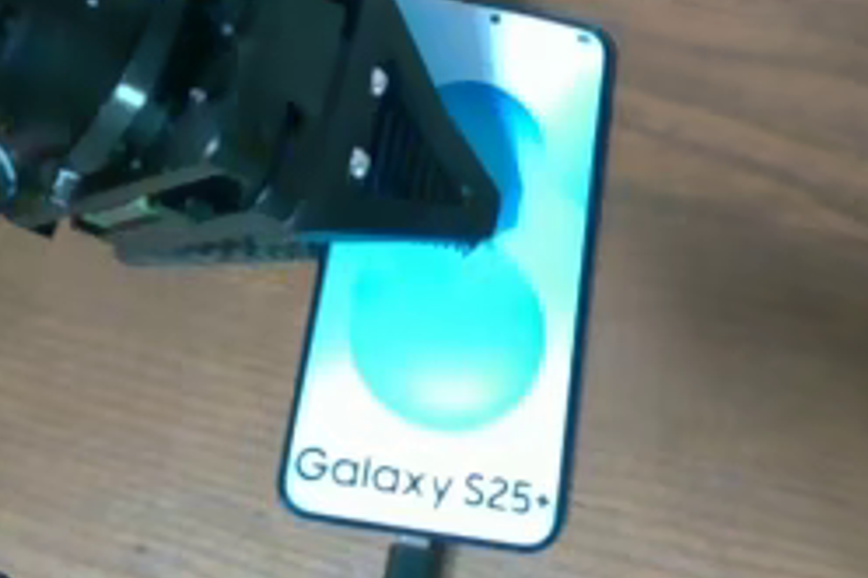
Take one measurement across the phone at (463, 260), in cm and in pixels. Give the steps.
True size ≈ 15.7 cm
Opposite edges: (418, 531), (505, 10)
Size in pixels = √((505 − 418)² + (531 − 10)²) = 528 px
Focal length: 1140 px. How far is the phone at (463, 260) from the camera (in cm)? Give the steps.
Distance from the camera = focal length × true size / size in pixels = 1140 × 15.7 / 528 = 33.9 cm
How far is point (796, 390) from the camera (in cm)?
31.7
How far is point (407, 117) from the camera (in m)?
0.281
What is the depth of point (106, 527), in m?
0.313
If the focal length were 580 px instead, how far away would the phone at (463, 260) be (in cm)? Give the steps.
Distance from the camera = focal length × true size / size in pixels = 580 × 15.7 / 528 = 17.2 cm
